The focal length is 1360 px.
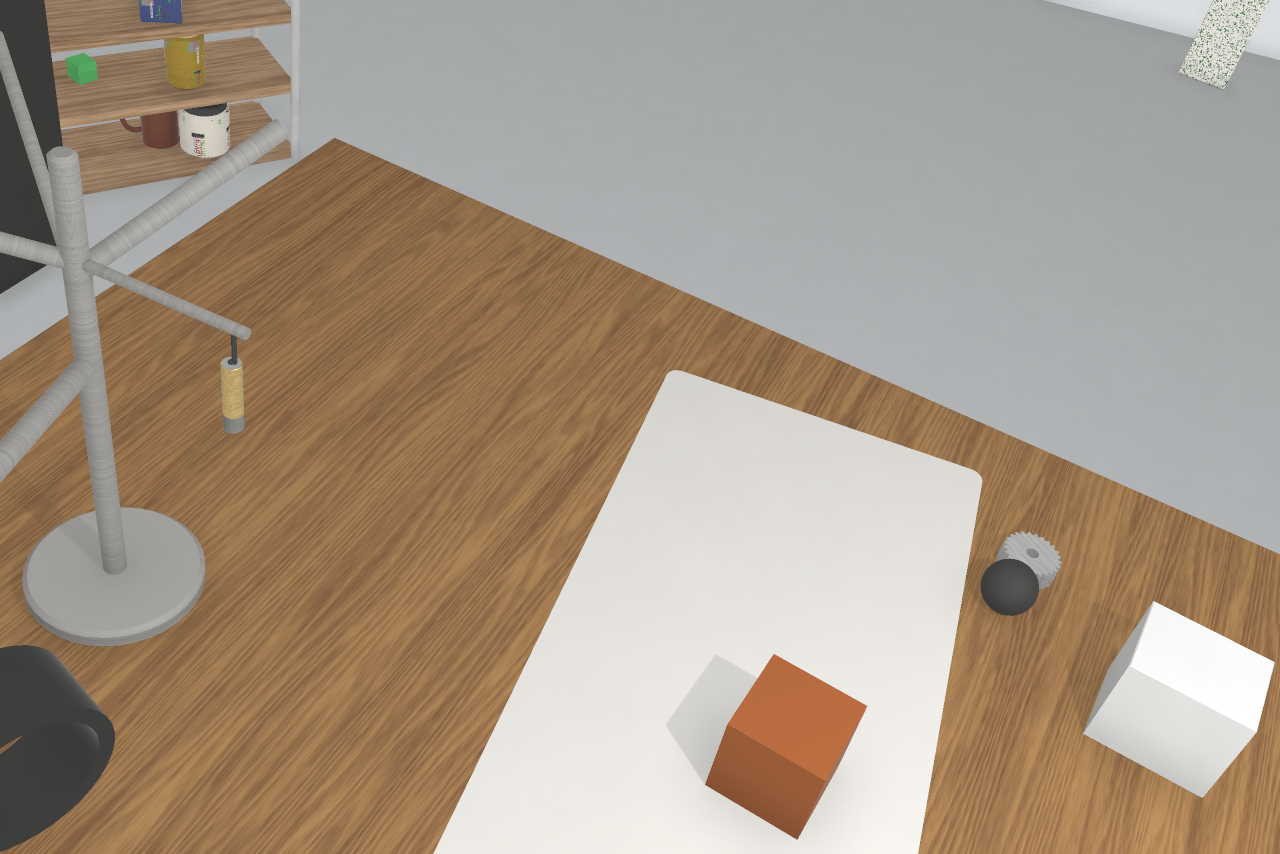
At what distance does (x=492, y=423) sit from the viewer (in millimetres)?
1013

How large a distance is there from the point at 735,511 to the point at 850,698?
0.219 metres

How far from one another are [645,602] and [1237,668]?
0.379 m

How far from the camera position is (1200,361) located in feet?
8.623

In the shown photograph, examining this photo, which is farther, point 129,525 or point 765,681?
point 129,525

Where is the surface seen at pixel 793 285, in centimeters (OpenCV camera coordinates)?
(29.1, -26.8, 257.7)

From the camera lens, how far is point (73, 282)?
0.684 meters

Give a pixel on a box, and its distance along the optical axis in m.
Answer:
(1180, 699), 0.838 m

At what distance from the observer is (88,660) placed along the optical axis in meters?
0.803

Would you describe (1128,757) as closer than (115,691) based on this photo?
No

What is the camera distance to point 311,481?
0.939m

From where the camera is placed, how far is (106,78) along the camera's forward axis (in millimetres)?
2400

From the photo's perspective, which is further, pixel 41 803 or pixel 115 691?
pixel 115 691

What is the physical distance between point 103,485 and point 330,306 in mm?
330

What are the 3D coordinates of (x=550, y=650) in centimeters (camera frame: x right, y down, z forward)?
(-5.7, 14.3, 86.8)

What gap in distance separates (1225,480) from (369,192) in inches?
68.76

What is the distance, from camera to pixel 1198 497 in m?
2.325

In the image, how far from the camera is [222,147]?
8.249 feet

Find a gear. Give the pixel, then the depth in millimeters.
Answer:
[1032,555], 994 millimeters
